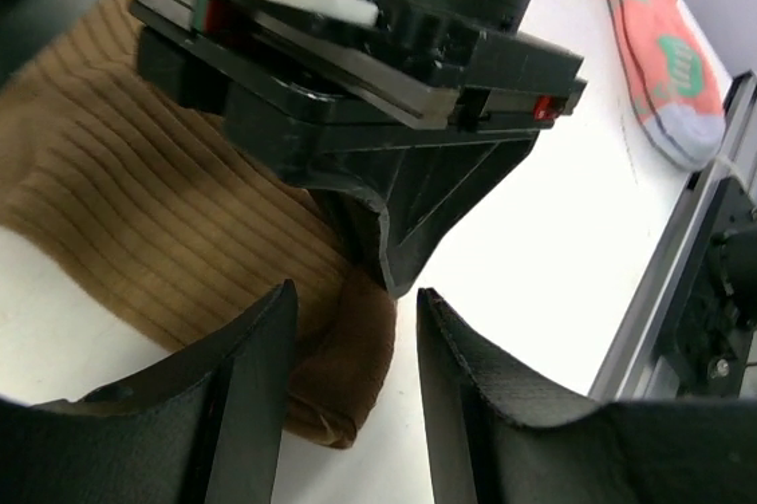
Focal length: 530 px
With +z pointing forward from the camera, does the coral-pink sock at (674, 90) have the lesser z coordinate compared with the ribbed-knit tan sock at (123, 181)?

no

To crop this photo so the ribbed-knit tan sock at (123, 181) is cut out but the coral-pink sock at (674, 90) stays in, which side should be trimmed: right or left?

left

Sweeping the gripper from the image's right edge toward its left edge, which object does it meet first, the ribbed-knit tan sock at (123, 181) or the coral-pink sock at (674, 90)?

the coral-pink sock

Measuring in pixels up from the bottom edge of the photo, is the ribbed-knit tan sock at (123, 181) at a greater height than the coral-pink sock at (674, 90)?

no

